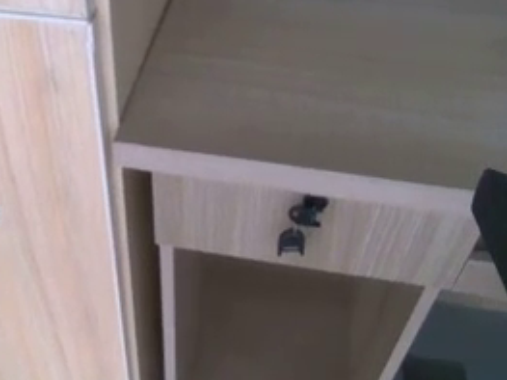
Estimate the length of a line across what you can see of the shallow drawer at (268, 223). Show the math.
Actual size ≈ 28.4 cm
Endpoints: (154, 206), (466, 254)
Size in the image = √((466 − 154)² + (254 − 206)²) = 316 px
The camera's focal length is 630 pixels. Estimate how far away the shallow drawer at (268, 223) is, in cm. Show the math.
Distance from the camera = focal length × actual size / size in the image = 630 × 28.4 / 316 = 56.6 cm
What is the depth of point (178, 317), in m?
0.773
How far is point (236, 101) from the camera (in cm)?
55.6
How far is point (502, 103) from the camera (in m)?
0.557
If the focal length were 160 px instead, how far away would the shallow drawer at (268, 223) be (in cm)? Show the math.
Distance from the camera = focal length × actual size / size in the image = 160 × 28.4 / 316 = 14.4 cm
